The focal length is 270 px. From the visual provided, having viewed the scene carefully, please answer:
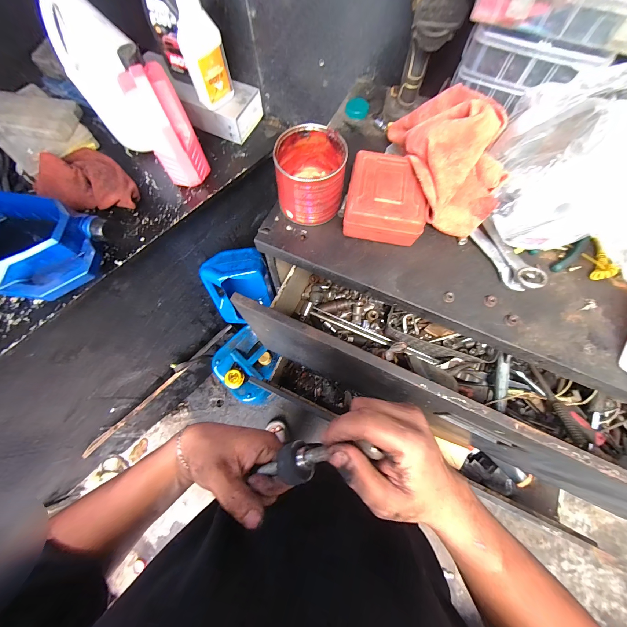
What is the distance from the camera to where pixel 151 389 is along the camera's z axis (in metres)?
1.186

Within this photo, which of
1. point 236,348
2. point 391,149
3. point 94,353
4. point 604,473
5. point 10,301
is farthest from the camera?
point 236,348

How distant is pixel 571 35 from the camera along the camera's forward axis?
0.929 feet

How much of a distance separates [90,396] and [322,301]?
2.857 ft

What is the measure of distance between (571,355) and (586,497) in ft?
1.371

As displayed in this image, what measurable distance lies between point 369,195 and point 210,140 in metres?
0.607

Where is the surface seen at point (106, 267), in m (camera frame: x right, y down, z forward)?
(-0.482, -0.106, 0.619)

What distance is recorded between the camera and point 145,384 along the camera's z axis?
1.127 meters

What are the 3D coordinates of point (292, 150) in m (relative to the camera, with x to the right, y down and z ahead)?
(-0.033, -0.248, 0.404)

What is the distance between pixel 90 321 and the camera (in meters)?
0.717

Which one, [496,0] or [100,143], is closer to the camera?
[496,0]

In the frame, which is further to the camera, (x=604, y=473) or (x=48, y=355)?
(x=48, y=355)

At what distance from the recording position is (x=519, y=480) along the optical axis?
0.713m

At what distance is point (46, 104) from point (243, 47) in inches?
20.71

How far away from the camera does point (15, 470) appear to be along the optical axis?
891 millimetres

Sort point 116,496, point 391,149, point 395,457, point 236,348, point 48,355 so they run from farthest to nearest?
point 236,348, point 48,355, point 391,149, point 116,496, point 395,457

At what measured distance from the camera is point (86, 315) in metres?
0.691

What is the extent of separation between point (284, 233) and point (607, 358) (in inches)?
19.09

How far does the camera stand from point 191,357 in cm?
120.8

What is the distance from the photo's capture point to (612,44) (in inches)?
10.85

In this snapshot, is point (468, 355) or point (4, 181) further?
point (4, 181)

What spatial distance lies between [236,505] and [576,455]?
0.422 metres

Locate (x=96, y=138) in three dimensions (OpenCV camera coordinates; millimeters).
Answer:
(-617, -496, 755)
